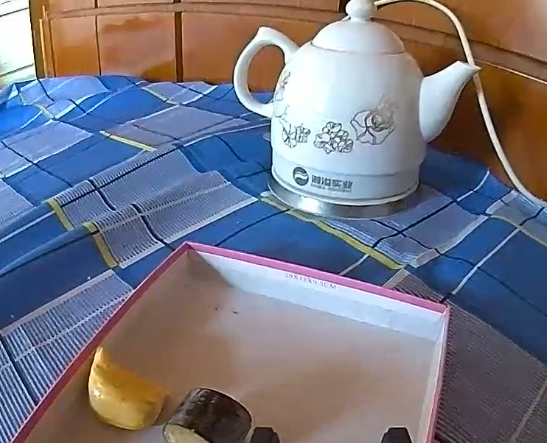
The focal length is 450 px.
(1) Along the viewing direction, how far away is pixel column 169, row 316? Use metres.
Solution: Its depth is about 0.295 m.
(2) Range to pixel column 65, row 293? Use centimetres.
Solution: I'd say 32.7 cm.
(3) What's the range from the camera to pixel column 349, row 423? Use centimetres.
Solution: About 22.2 cm from the camera.
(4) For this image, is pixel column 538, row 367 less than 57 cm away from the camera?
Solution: Yes.
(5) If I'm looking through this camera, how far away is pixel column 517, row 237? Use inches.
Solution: Looks like 15.4 in.
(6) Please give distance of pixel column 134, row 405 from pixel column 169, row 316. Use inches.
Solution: Best guess: 3.5 in.
